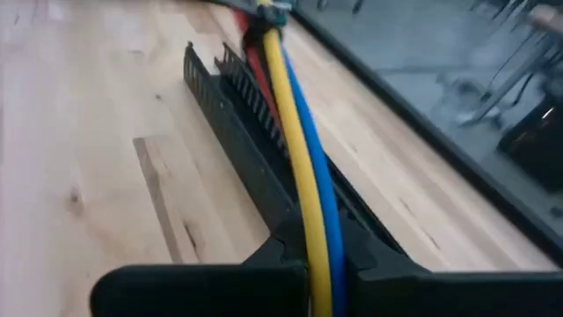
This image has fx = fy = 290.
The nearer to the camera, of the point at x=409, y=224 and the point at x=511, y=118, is the point at x=409, y=224.
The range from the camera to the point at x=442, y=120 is 7.6ft.
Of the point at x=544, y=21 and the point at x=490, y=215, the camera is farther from the point at x=544, y=21.
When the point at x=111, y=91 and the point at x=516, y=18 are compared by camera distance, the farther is the point at x=516, y=18.
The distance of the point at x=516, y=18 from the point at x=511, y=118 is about 6.1ft.
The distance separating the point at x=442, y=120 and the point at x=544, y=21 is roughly 2.8ft.
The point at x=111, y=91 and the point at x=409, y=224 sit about 1.1ft from each other.
